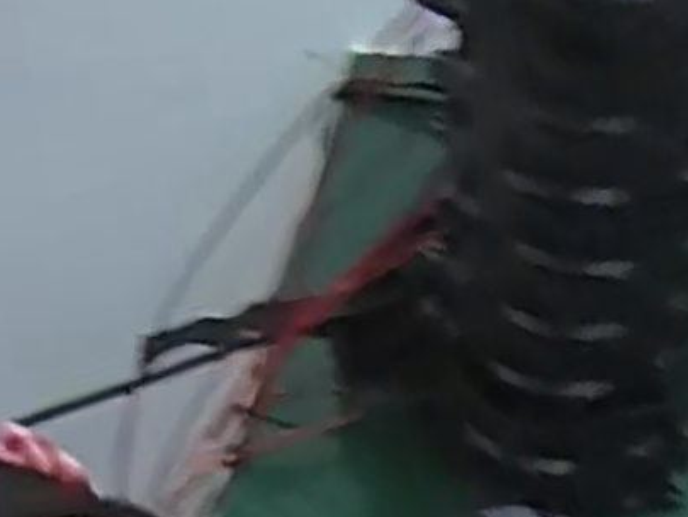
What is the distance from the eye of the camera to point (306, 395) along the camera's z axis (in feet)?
1.590

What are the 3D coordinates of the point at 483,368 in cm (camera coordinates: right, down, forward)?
(4.9, 3.8, 43.3)

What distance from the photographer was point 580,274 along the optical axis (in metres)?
0.398

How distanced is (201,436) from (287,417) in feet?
0.111

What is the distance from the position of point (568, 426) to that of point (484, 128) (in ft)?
0.351

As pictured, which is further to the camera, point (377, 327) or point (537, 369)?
point (377, 327)

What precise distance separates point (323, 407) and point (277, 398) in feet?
0.059

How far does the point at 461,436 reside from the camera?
44.1 centimetres

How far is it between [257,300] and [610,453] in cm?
18.2

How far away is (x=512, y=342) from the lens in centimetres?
41.9

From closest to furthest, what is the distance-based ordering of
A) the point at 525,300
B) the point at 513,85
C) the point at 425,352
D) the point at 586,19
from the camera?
the point at 586,19 < the point at 513,85 < the point at 525,300 < the point at 425,352

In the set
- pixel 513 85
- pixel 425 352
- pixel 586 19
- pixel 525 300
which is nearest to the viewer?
pixel 586 19

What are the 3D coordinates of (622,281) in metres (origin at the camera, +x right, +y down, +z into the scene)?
(0.090, 0.008, 0.396)

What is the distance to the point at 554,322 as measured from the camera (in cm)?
40.7

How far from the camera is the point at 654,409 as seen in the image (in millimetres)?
423

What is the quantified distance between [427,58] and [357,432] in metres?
0.146

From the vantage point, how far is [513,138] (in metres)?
0.381

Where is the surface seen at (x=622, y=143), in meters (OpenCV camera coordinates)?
(0.084, -0.035, 0.369)

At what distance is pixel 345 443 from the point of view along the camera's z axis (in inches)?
18.56

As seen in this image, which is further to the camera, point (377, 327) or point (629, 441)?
point (377, 327)

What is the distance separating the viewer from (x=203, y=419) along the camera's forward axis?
469mm

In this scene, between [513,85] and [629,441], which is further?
[629,441]

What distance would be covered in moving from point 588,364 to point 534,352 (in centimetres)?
1.9
